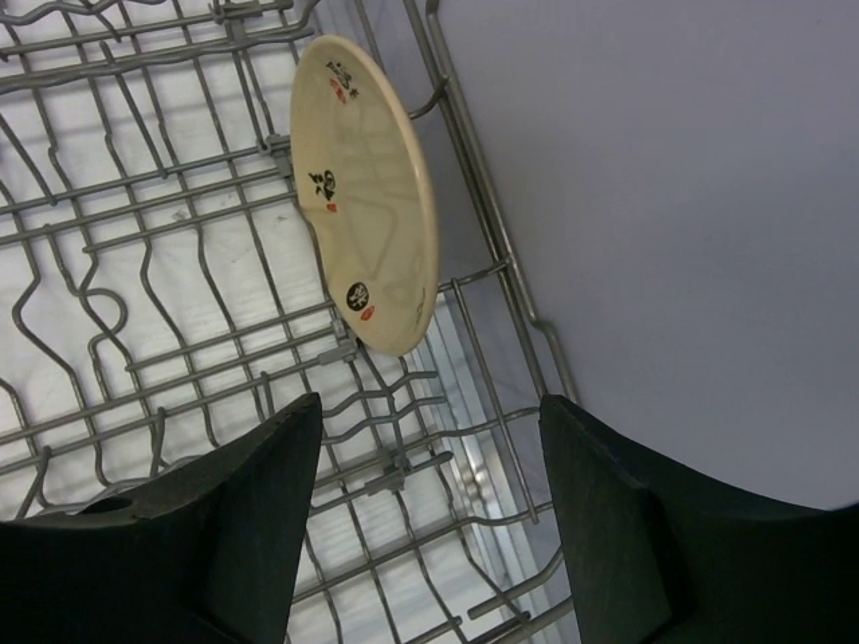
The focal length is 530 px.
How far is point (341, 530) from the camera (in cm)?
31.3
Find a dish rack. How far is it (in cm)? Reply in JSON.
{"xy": [171, 318], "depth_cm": 29.8}
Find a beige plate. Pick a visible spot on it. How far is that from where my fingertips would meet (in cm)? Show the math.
Where the fingertips would meet: pixel (429, 408), depth ~ 14.9 cm
Beige plate: pixel (363, 177), depth ~ 26.3 cm
Forward = object depth - fingertip depth = 26.3 - 14.9 = 11.4 cm
Right of the fingertips ~ -3.4 cm
Down from the fingertips ~ -9.7 cm
Straight-line distance = sqrt(forward**2 + right**2 + down**2) = sqrt(11.4**2 + (-3.4)**2 + (-9.7)**2) = 15.3 cm
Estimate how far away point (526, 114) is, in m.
0.230
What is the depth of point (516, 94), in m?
0.232
